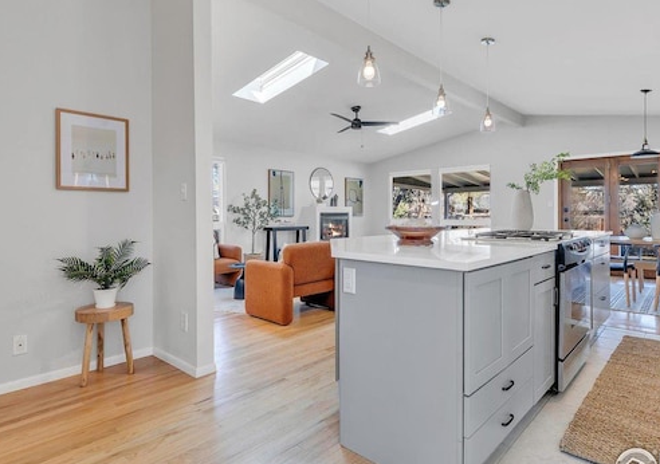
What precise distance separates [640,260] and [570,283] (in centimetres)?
316

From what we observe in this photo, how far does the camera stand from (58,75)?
270 centimetres

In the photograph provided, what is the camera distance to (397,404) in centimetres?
165

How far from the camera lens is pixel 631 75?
410 cm

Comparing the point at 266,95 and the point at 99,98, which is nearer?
the point at 99,98

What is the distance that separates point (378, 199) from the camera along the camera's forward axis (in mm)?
9645

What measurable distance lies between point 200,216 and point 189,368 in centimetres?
98

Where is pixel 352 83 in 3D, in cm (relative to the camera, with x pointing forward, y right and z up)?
(518, 28, 185)

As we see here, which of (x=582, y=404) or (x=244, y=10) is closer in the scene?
(x=582, y=404)

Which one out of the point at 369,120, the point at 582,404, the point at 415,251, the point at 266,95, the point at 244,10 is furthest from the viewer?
the point at 369,120

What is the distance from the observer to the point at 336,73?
15.9ft

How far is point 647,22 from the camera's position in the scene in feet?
9.37

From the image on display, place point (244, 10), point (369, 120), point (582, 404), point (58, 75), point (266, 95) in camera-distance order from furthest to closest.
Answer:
1. point (369, 120)
2. point (266, 95)
3. point (244, 10)
4. point (58, 75)
5. point (582, 404)

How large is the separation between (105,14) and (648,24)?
3.82 meters

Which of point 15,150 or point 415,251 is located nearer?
point 415,251

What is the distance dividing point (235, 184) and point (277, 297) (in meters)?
3.68

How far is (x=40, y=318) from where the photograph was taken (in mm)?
2658

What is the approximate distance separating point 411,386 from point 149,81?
2.80m

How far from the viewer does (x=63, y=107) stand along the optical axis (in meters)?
2.72

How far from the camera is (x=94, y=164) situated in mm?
2852

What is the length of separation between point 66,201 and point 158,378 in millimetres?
1275

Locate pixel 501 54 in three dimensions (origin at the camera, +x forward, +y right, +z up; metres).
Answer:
(4.00, 1.68, 1.75)

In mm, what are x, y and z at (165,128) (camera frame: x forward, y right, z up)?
(2964, -1140, 726)
